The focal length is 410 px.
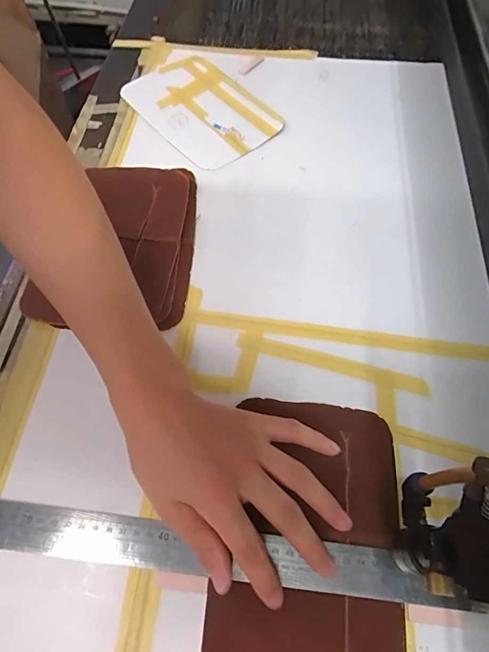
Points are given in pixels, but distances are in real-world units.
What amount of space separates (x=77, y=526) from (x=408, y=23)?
0.708 meters

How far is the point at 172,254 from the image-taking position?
404mm

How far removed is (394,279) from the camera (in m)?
0.431

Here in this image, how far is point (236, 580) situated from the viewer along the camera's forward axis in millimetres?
283

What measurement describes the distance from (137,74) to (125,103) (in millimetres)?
65

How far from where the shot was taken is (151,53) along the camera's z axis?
57.1cm

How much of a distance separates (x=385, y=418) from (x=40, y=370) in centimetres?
29.7

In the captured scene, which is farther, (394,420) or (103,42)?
(103,42)

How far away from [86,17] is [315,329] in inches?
72.36

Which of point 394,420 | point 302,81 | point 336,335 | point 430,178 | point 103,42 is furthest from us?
point 103,42

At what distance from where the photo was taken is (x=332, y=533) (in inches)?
11.65

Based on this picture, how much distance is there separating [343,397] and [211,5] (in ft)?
2.066

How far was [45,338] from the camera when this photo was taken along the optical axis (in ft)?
1.218

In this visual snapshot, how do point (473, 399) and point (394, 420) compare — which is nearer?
point (394, 420)

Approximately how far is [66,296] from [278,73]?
0.444 meters

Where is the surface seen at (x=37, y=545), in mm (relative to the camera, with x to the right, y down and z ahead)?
(-148, 156, 292)

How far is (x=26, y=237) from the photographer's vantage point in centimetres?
28.3

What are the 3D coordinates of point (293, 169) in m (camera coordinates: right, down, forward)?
(0.056, -0.181, 0.473)

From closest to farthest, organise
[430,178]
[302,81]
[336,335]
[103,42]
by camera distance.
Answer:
[336,335], [430,178], [302,81], [103,42]

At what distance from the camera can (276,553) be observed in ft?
0.958

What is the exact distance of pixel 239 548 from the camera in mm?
259

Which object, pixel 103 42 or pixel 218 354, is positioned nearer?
pixel 218 354

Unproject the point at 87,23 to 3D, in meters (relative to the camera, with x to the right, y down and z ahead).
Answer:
(-0.614, -1.183, 1.608)
